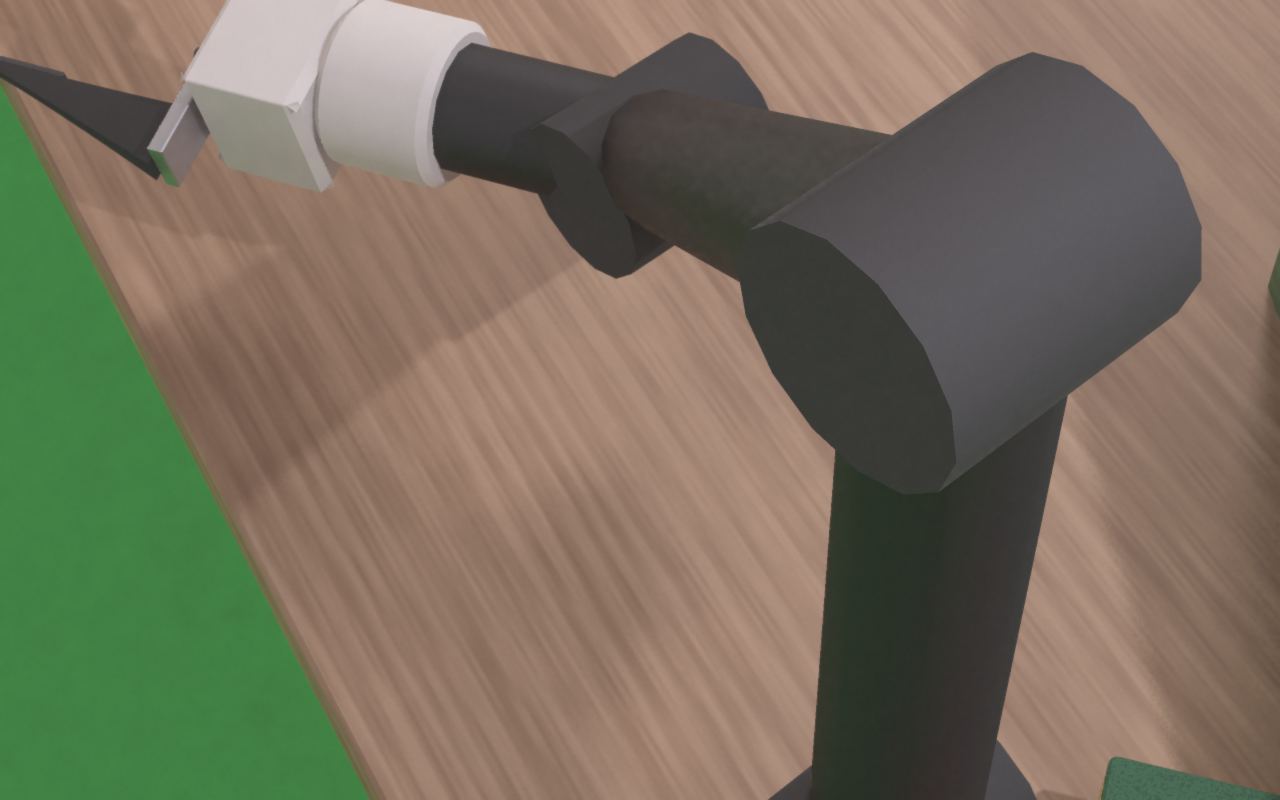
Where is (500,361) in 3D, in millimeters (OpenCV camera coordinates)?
(-51, -14, 855)

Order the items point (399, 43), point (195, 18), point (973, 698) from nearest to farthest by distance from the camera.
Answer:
point (973, 698)
point (399, 43)
point (195, 18)

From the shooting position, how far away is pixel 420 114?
77.0 centimetres

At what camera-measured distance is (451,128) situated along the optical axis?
774mm

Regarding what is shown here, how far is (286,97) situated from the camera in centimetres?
77.4

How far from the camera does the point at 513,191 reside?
903mm

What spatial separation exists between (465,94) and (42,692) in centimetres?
106.0

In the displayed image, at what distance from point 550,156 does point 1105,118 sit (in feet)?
1.193

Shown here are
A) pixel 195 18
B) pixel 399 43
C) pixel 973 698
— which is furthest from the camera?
pixel 195 18

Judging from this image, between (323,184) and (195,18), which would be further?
(195,18)

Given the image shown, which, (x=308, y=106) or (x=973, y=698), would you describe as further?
(x=308, y=106)

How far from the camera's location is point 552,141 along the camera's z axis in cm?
75.4

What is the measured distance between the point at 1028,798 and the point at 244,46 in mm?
367

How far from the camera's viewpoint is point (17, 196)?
1.994m

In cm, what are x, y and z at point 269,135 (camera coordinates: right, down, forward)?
(-12.5, -8.9, 79.4)

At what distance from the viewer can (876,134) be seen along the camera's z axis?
1.609 ft

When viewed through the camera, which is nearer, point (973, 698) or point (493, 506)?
point (973, 698)

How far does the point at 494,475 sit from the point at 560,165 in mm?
124

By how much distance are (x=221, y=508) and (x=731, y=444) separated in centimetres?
18.5

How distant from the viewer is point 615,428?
836 mm

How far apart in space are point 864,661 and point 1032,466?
0.261ft

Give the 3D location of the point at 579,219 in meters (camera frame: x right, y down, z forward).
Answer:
(-0.020, -0.059, 0.771)

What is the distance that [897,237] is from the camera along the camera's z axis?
40.1 centimetres
